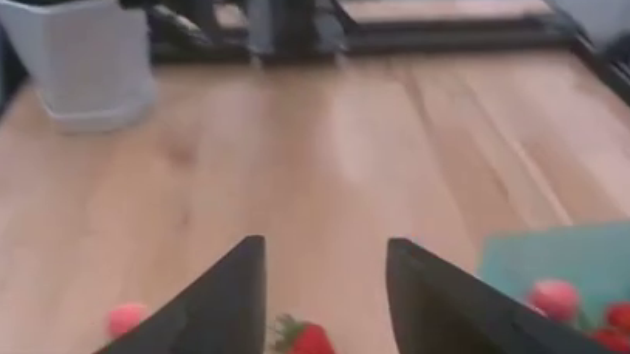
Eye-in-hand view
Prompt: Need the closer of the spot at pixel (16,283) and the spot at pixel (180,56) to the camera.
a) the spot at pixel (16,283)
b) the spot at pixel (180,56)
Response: a

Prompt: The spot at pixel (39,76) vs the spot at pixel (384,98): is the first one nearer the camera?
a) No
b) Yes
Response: b

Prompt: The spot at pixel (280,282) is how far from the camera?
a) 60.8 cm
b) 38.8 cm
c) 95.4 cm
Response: b

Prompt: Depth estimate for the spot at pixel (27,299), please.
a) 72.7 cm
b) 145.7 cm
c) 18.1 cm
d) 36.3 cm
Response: d

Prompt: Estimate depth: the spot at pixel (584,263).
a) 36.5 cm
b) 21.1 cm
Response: a

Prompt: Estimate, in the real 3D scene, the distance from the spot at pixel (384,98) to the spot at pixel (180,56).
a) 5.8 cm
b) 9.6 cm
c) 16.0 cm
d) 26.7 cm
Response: d

